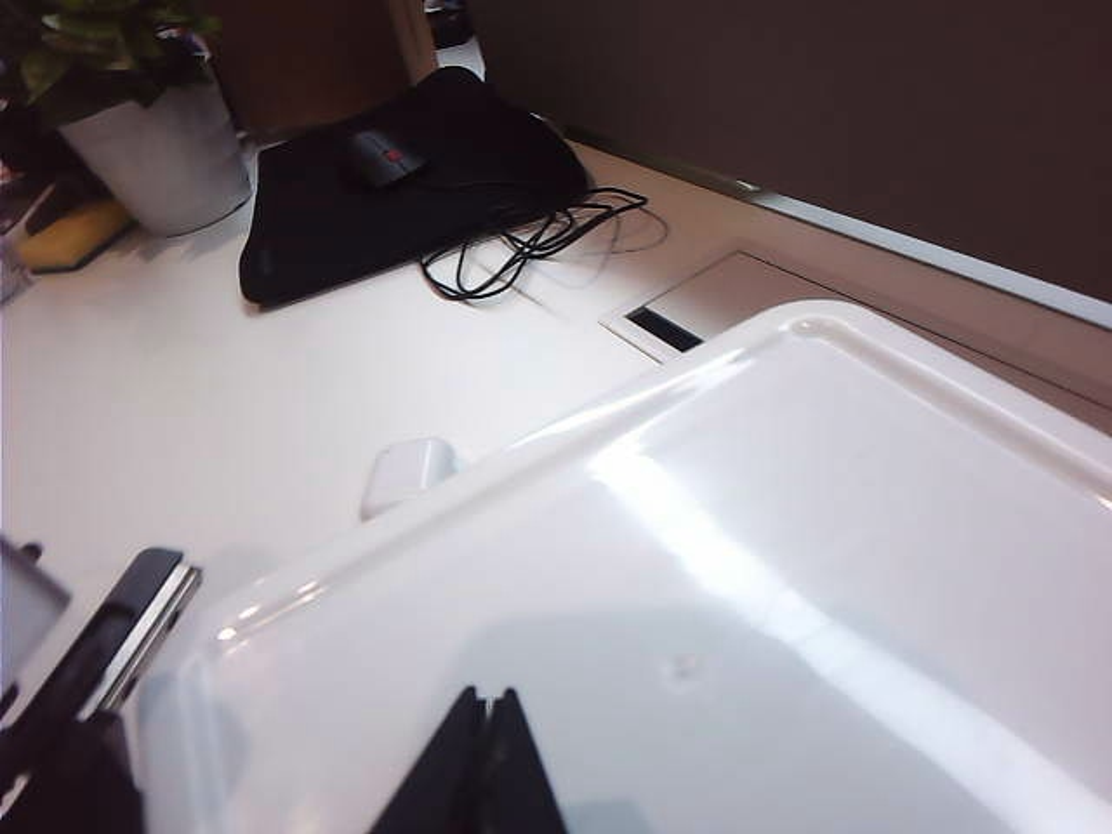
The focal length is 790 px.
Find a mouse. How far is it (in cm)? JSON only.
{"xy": [379, 157], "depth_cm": 67.9}
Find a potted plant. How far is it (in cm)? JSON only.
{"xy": [110, 70], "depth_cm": 64.4}
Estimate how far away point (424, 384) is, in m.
0.484
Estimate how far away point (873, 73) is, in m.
0.395
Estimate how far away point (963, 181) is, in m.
0.388
